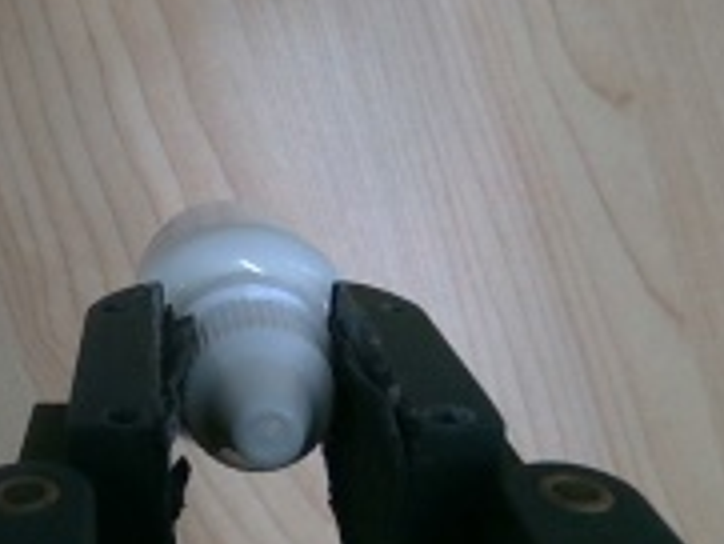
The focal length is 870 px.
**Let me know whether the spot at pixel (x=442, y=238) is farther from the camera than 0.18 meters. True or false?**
True

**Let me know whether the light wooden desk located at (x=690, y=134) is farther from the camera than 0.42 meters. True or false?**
False

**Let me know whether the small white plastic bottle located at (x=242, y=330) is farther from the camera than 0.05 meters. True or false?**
True

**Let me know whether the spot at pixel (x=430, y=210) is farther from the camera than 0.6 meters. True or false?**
False

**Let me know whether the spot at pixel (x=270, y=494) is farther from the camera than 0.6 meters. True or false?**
False

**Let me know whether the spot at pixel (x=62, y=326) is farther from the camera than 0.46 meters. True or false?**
False

